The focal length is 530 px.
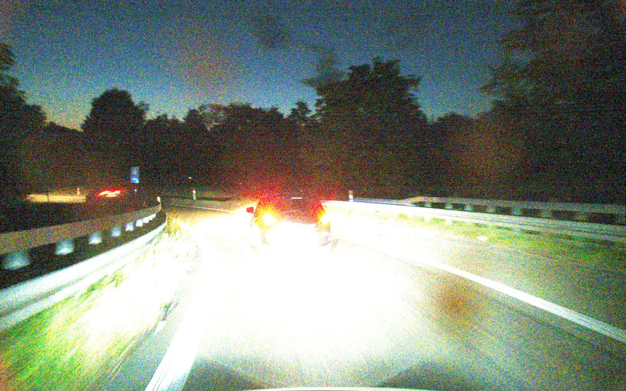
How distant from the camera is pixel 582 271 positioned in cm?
1044

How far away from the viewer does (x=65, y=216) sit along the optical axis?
38493mm

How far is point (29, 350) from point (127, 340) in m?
0.88

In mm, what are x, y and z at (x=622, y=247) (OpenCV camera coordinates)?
(5988, 1033, 10367)

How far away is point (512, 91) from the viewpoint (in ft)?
55.1

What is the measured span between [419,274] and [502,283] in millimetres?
1653

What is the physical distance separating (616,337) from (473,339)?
1.62m

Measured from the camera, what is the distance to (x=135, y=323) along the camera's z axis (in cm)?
612

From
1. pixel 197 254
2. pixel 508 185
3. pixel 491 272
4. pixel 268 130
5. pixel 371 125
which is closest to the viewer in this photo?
pixel 491 272

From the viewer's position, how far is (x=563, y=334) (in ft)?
20.2

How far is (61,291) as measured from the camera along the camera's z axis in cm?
530

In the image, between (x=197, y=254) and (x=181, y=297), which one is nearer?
(x=181, y=297)

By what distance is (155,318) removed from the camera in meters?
6.40

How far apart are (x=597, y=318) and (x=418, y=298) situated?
245 cm

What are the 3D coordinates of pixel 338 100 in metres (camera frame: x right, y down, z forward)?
(1.28, -5.43, 32.55)

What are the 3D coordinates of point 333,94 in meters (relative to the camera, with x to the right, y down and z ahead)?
(0.94, -5.55, 31.50)

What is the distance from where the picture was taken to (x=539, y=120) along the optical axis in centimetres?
1514

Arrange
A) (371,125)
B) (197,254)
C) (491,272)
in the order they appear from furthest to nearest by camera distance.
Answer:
1. (371,125)
2. (197,254)
3. (491,272)

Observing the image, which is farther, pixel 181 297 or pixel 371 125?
pixel 371 125

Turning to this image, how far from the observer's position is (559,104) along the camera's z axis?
15008 millimetres

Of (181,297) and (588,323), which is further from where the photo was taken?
(181,297)

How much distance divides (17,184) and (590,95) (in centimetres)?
1434

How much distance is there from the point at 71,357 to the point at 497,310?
5411mm
